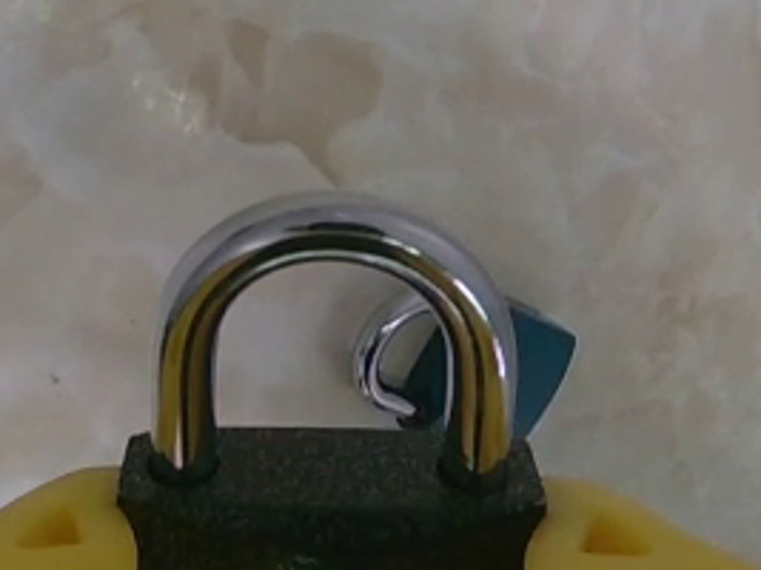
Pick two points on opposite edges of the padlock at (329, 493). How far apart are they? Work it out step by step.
Physical span ≈ 3.1 cm
Edge pixels: (121, 493), (542, 493)
Span in pixels = 542 - 121 = 421 px
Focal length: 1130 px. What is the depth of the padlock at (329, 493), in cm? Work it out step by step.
Distance = focal length · physical span / span in pixels = 1130 · 3.1 / 421 = 8.3 cm
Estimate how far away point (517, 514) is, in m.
0.081
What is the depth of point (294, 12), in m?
0.210
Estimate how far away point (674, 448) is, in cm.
34.8
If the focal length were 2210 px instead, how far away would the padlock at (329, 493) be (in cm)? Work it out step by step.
Distance = focal length · physical span / span in pixels = 2210 · 3.1 / 421 = 16.3 cm
